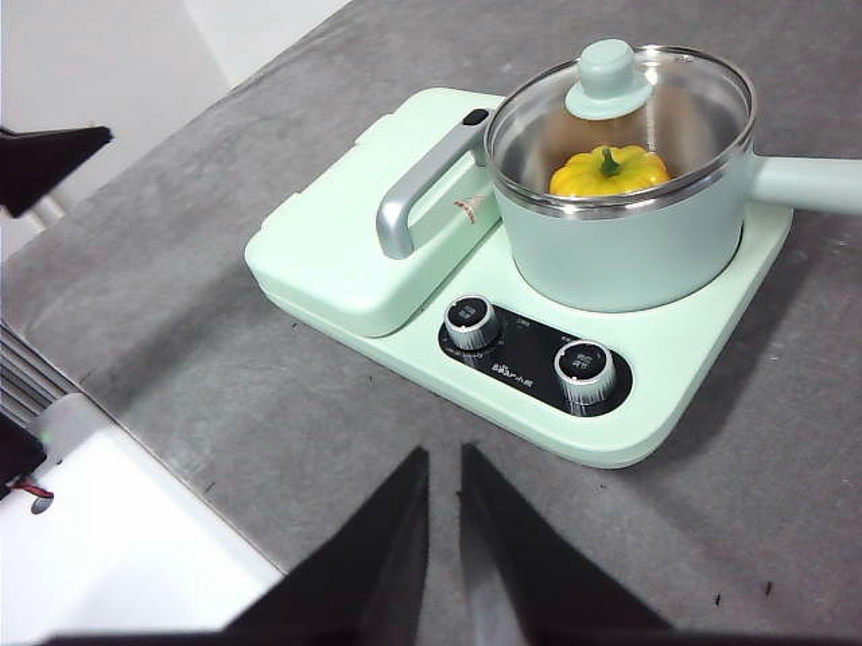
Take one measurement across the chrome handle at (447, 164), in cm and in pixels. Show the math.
Actual size: about 13.0 cm
Edge pixels: (381, 244), (492, 110)
Apparent size = sqrt((492 - 381)^2 + (244 - 110)^2) = 174 px
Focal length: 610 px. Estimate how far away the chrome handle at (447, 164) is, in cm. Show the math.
Distance from the camera = focal length * actual size / apparent size = 610 * 13.0 / 174 = 45.6 cm
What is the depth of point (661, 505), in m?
0.35
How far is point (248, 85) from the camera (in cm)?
92.8
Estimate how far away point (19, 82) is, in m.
1.23
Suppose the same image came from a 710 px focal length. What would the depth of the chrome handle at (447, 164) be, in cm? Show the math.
Distance from the camera = focal length * actual size / apparent size = 710 * 13.0 / 174 = 53.0 cm
